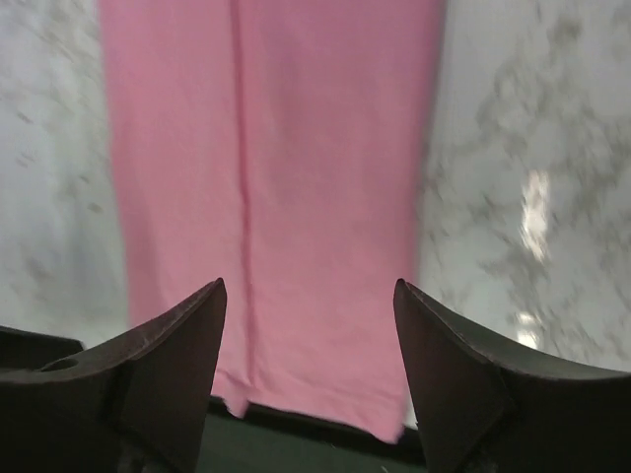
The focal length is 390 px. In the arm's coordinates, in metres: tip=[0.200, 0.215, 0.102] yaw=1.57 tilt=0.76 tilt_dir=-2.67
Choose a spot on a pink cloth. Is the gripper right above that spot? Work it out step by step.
Pink cloth: at (268, 118)
Going straight down, the gripper lands at: (373, 242)
Gap right in the image: about -0.069 m
Gap up in the image: about 0.075 m
Image right, in the arm's axes = (cos(yaw), sin(yaw)) = (cos(1.57), sin(1.57)) = (0.001, 1.000)
Image up, in the arm's axes = (-sin(yaw), cos(yaw)) = (-1.000, 0.001)
Move = gap right * image right + gap up * image up = -0.069 * (0.001, 1.000) + 0.075 * (-1.000, 0.001) = (-0.075, -0.069) m
Goal = tip + move = (0.200, 0.215) + (-0.075, -0.069) = (0.125, 0.146) m
Distance to move = sqrt((-0.075)^2 + (-0.069)^2) = 0.102 m
Lined up (within 0.02 m)? 0.102 >= 0.02, so no
